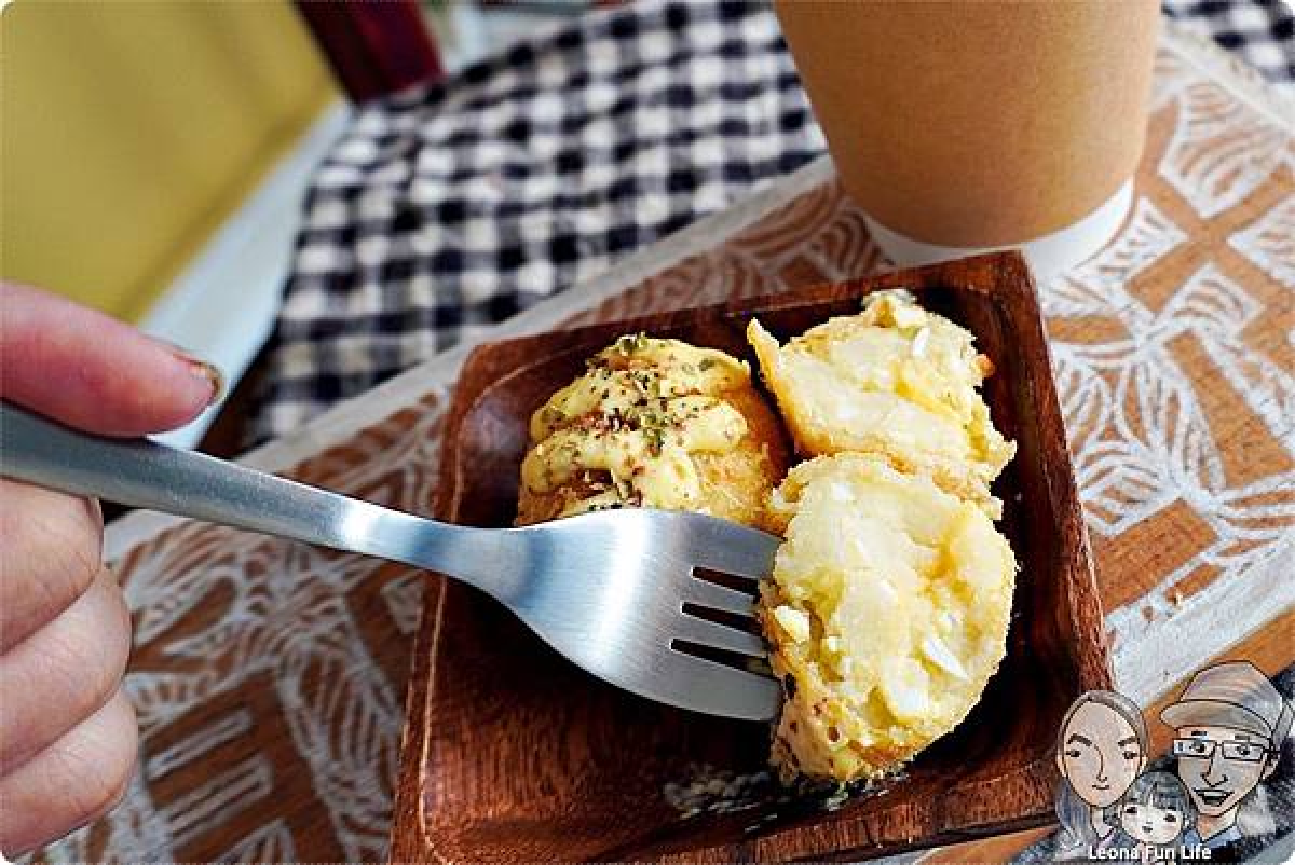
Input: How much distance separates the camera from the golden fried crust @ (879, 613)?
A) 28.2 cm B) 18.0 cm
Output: A)
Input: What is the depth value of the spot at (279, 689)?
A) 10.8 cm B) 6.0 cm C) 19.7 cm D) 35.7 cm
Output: D)
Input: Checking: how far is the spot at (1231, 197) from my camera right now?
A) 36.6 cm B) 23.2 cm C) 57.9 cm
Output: A)
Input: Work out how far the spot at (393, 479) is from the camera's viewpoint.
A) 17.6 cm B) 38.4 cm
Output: B)
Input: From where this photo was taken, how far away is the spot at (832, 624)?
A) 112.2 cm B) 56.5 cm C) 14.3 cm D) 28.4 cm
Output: D)
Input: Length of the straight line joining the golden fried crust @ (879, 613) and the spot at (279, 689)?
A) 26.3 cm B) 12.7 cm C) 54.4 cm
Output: B)
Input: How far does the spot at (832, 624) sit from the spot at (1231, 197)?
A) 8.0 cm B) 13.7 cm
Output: B)
